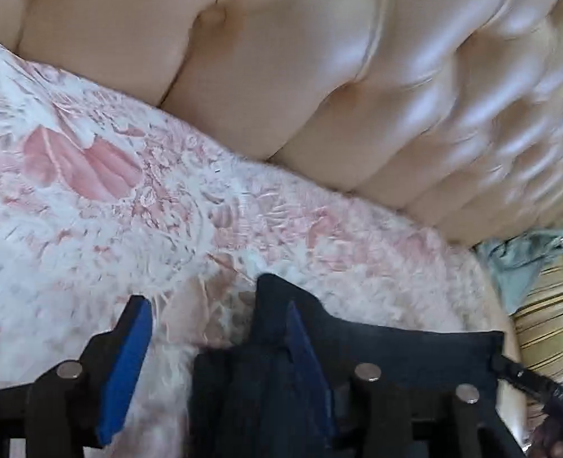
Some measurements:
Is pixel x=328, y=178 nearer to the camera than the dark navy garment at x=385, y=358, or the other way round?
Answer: The dark navy garment at x=385, y=358.
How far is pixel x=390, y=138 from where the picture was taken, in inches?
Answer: Around 14.2 in.
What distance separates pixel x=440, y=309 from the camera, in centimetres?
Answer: Around 43.3 cm.
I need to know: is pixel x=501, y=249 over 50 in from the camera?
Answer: No.
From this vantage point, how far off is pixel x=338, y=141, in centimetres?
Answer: Around 35.7 cm.
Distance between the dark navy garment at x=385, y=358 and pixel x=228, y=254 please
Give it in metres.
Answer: Around 0.153 m.
